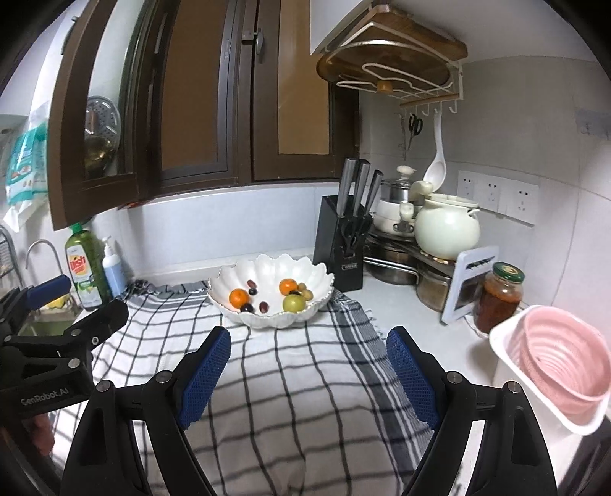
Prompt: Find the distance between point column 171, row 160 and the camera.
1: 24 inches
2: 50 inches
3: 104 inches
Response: 1: 24 inches

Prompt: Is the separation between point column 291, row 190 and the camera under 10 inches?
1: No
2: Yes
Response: 1: No

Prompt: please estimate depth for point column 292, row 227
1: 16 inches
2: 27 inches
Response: 2: 27 inches

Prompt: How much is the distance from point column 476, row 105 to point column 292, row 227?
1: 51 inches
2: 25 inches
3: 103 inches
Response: 2: 25 inches

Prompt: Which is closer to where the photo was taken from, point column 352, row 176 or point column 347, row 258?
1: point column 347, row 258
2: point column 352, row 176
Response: 2: point column 352, row 176

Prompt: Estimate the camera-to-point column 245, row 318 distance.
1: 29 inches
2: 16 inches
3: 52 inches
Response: 2: 16 inches

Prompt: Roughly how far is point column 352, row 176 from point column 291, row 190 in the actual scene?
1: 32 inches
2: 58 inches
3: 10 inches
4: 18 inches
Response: 3: 10 inches

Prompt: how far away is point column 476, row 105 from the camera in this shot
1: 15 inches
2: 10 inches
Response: 1: 15 inches

